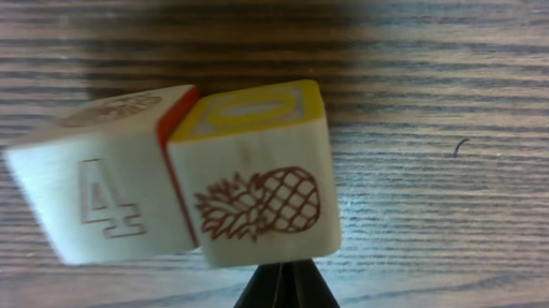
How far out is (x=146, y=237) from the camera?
72 millimetres

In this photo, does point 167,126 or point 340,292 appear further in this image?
point 340,292

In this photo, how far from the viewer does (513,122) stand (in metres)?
0.09

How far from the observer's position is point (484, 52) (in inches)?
3.25

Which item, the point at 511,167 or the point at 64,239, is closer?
the point at 64,239

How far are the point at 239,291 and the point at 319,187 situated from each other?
0.07 m

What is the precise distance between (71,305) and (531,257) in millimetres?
155

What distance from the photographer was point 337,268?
11.4cm

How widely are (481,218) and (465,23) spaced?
0.191ft

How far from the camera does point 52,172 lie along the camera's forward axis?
0.218 ft

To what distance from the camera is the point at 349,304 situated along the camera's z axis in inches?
4.73

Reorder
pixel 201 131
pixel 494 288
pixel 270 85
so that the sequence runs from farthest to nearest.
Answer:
pixel 494 288, pixel 270 85, pixel 201 131

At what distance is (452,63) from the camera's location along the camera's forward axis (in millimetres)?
84

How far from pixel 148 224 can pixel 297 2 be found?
59mm

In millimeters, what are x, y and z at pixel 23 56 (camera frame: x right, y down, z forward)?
(-63, -25, 88)

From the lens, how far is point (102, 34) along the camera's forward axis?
0.09 m

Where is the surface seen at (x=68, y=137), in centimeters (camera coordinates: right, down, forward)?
(-3.8, -0.3, 6.4)

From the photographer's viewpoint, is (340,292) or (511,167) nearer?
(511,167)

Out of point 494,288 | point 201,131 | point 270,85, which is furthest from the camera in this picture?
point 494,288

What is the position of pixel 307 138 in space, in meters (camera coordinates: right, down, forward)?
(0.006, -0.003, 0.060)

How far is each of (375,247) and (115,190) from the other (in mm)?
78

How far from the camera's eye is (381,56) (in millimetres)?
84

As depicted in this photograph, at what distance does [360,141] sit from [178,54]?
52mm
